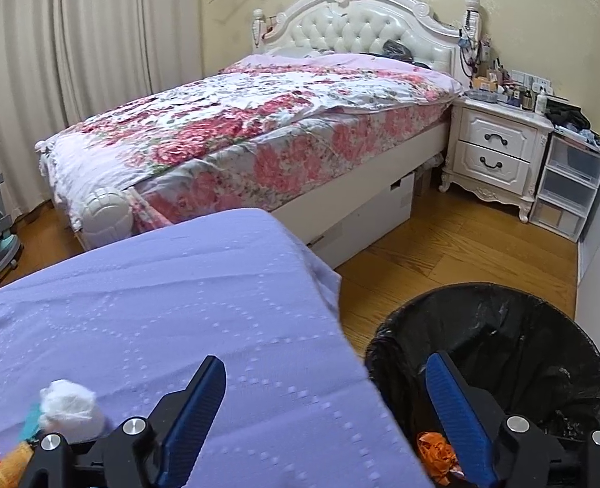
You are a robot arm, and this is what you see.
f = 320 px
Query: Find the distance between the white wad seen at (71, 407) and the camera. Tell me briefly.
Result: The white wad seen at (71, 407) sits about 130 millimetres away.
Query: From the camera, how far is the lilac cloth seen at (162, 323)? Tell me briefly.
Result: It's roughly 219 millimetres from the lens.
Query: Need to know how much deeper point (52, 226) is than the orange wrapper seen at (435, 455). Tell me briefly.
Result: I'd say 1624 millimetres.
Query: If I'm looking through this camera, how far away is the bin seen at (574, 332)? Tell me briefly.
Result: I'd estimate 252 millimetres.
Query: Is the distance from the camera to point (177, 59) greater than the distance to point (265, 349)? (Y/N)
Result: Y.
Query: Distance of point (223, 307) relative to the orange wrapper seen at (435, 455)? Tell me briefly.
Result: approx 263 millimetres
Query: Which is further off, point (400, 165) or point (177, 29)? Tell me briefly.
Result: Probably point (177, 29).
